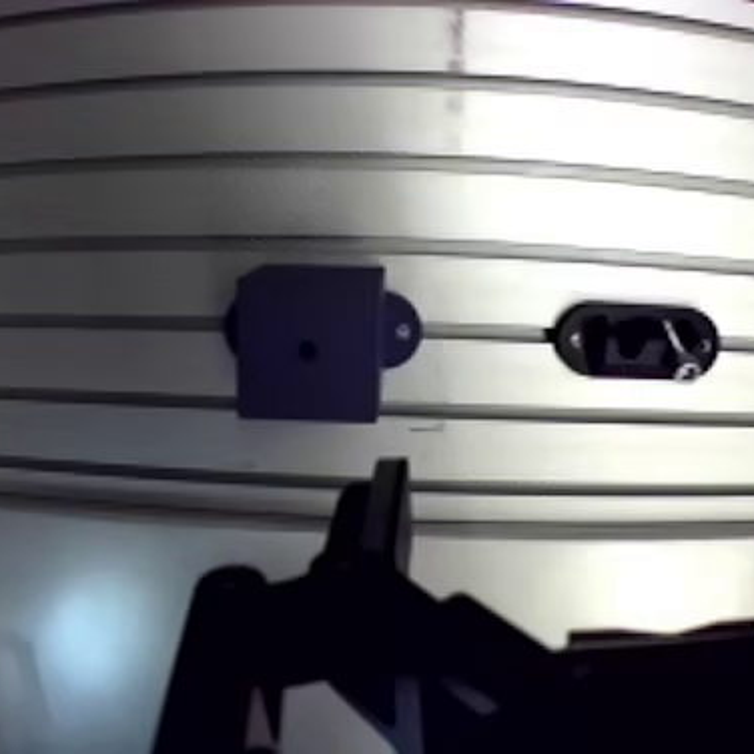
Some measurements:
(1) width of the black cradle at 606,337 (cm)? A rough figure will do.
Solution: approximately 5 cm
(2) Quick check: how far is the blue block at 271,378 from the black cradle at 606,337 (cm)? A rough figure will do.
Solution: approximately 19 cm
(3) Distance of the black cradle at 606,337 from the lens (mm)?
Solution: approximately 447 mm
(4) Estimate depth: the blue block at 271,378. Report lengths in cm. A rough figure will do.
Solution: approximately 39 cm
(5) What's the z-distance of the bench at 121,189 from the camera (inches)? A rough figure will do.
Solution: approximately 17 in
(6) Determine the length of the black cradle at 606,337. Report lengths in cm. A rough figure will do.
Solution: approximately 11 cm
